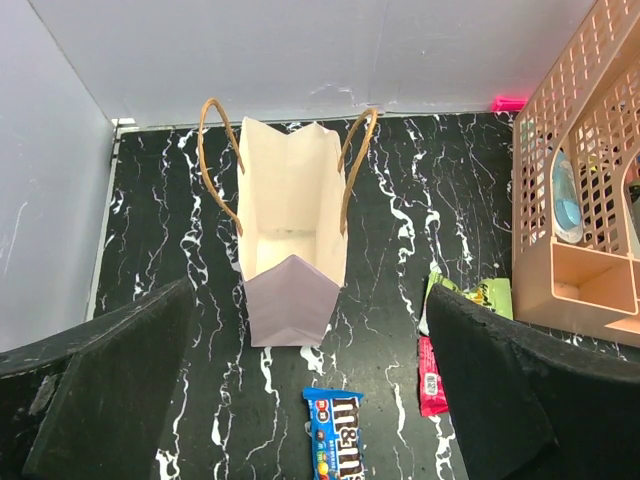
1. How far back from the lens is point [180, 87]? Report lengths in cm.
55.6cm
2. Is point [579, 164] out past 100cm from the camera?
no
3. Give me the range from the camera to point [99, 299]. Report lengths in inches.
18.6in
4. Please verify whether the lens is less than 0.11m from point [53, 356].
yes
